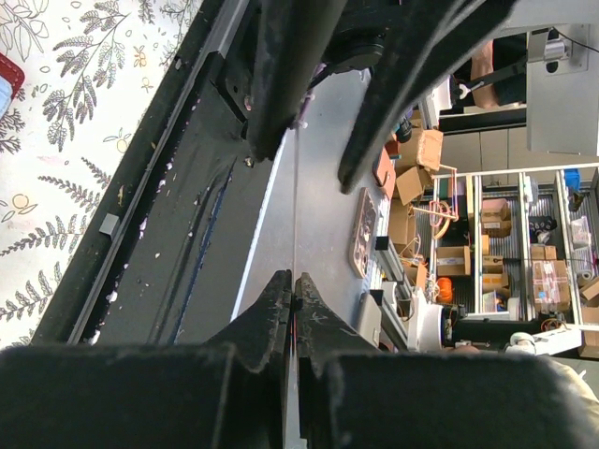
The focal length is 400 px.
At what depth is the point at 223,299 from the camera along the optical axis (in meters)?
0.34

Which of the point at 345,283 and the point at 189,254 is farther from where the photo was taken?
the point at 345,283

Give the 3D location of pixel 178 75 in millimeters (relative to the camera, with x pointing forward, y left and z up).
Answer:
(303, 91, 113)

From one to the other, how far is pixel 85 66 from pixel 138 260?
12.0 centimetres

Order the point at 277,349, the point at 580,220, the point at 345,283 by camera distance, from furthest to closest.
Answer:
the point at 580,220 > the point at 345,283 > the point at 277,349

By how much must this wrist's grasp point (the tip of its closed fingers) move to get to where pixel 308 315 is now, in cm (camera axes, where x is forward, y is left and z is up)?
(-5.1, -0.5, -0.2)

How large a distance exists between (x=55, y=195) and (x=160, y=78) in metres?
0.12

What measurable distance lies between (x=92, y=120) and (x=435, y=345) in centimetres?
85.4

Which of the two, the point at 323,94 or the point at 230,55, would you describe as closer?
the point at 230,55

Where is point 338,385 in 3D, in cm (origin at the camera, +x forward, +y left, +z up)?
(3.2, -0.3, -1.3)

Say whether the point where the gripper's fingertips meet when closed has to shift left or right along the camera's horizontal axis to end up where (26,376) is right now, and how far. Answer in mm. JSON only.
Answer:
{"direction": "left", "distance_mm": 19}

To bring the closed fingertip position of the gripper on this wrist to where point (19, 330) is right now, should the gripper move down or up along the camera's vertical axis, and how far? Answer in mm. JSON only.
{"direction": "down", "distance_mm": 32}

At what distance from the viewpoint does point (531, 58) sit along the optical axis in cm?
91.1

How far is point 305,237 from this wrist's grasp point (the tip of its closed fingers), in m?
0.34

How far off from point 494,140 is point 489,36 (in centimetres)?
495.2

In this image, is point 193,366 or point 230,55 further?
point 230,55

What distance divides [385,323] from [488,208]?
3852mm

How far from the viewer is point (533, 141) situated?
1.00 m

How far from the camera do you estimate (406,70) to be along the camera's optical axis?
81 mm

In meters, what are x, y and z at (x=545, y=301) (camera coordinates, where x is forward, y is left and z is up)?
(3.344, -2.057, -0.647)

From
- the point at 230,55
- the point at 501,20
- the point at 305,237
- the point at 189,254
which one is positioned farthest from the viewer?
the point at 305,237

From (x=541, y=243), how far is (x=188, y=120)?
13.526 ft

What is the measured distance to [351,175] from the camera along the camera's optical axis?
96mm

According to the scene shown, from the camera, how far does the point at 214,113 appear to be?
338 millimetres

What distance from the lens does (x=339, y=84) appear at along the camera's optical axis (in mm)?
616

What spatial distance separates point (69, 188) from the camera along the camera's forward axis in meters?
0.22

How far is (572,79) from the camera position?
862 mm
